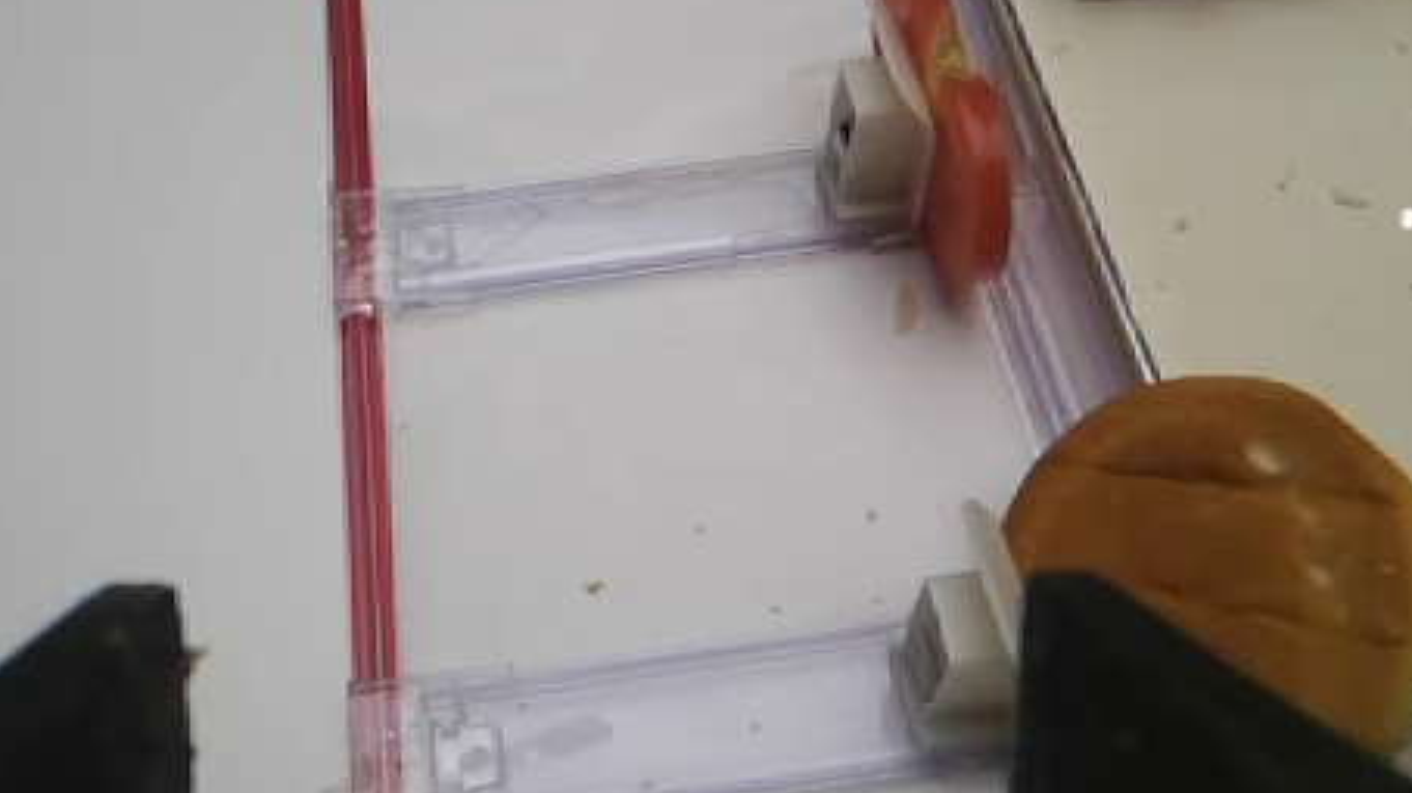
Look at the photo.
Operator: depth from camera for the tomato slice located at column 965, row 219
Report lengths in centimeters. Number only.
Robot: 35.3
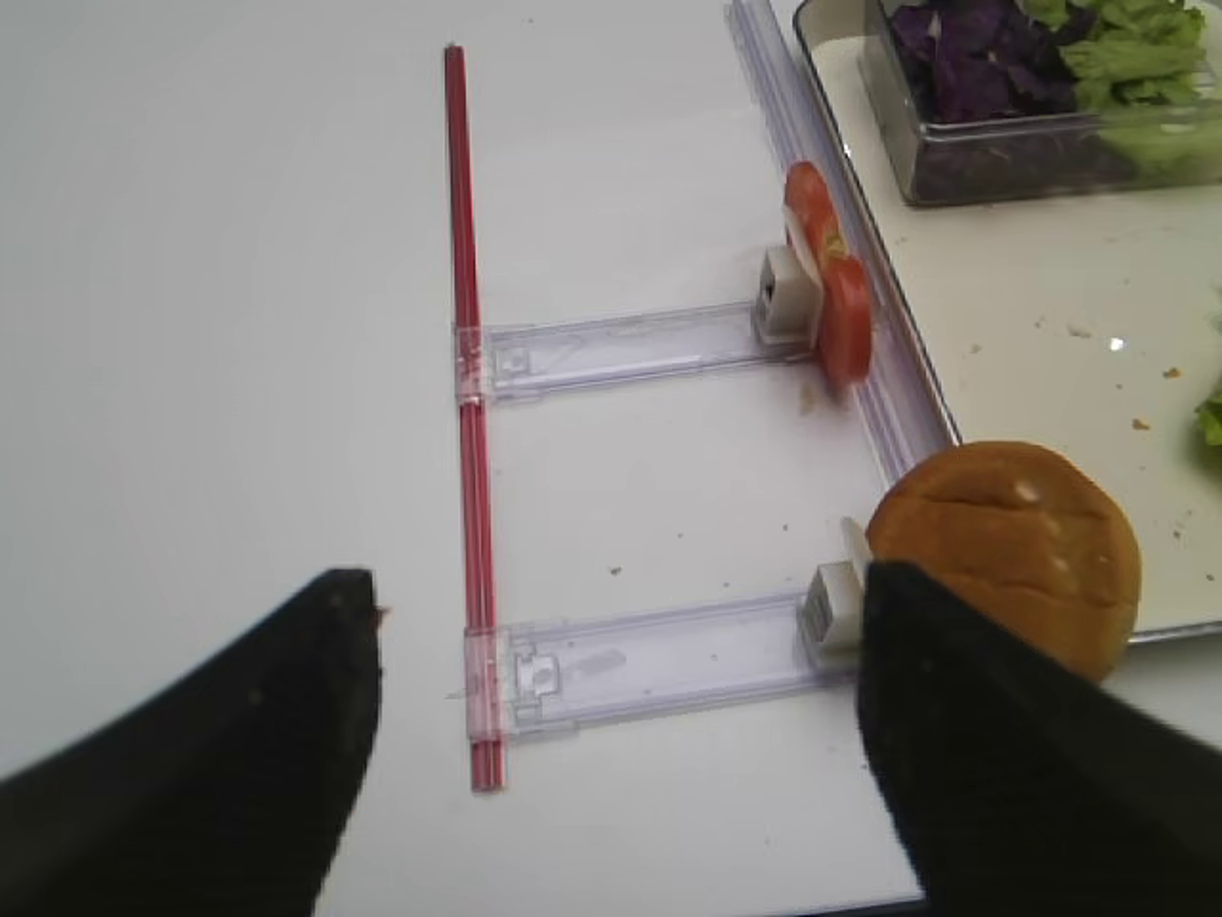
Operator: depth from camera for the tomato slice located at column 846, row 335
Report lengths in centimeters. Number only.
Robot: 34.9
